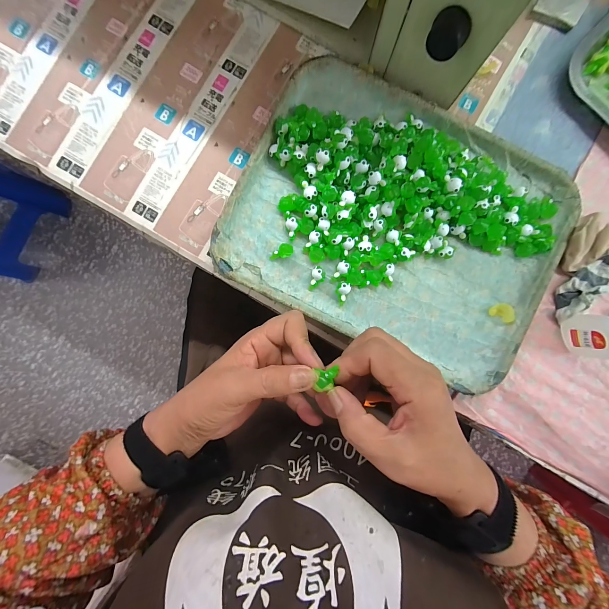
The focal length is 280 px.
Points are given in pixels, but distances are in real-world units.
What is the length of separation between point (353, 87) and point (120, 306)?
1092 millimetres

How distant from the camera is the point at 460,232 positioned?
30.2cm

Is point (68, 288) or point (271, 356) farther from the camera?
point (68, 288)

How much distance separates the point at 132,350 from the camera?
1.052 m

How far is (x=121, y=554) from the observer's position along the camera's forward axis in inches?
8.89

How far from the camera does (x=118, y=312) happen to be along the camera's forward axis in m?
1.059

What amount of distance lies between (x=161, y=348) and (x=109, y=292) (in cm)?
28.8

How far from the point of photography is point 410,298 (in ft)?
1.019

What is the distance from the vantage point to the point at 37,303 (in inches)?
42.17

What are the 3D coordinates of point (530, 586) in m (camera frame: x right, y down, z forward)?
(0.166, 0.206, 0.204)

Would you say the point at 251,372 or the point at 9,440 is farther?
the point at 9,440

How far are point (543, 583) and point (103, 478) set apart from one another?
0.340m

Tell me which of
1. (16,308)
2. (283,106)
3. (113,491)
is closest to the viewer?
(113,491)

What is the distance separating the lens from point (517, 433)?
0.320m

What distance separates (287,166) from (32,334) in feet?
4.280

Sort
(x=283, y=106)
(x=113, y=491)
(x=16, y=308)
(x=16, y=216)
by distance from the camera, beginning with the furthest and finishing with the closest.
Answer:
(x=16, y=308), (x=16, y=216), (x=283, y=106), (x=113, y=491)

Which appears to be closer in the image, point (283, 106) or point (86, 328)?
point (283, 106)

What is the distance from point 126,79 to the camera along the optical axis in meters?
0.314

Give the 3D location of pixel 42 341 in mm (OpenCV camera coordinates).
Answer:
(-1001, 141, 1063)

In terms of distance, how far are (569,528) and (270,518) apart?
239mm

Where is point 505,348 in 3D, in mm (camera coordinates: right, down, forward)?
(215, 47, 298)

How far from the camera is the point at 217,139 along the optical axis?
0.315 metres

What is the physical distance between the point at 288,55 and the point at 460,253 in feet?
0.982
